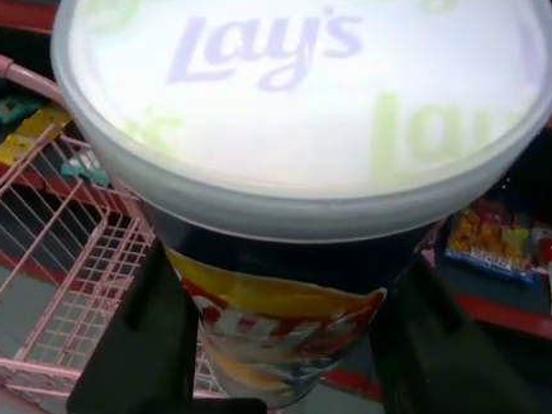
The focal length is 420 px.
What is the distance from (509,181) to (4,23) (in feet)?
3.380

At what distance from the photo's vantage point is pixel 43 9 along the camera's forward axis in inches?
25.02

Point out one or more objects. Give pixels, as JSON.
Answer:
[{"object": "white lid", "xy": [304, 127]}]

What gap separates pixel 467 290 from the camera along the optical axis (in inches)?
31.79

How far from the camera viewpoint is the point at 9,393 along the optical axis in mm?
490

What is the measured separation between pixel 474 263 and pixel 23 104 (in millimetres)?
1169

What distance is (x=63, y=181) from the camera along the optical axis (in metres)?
0.946

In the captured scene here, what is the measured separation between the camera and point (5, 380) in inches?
19.14

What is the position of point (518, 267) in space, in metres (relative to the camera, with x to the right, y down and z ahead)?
(0.458, 0.117, 0.818)

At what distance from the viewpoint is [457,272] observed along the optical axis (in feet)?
2.724

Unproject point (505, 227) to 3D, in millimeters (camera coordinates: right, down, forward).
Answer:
(466, 43, 880)

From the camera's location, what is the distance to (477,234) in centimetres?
86.2

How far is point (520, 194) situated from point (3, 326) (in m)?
1.498

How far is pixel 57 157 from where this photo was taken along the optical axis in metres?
0.985

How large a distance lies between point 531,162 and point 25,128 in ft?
3.912
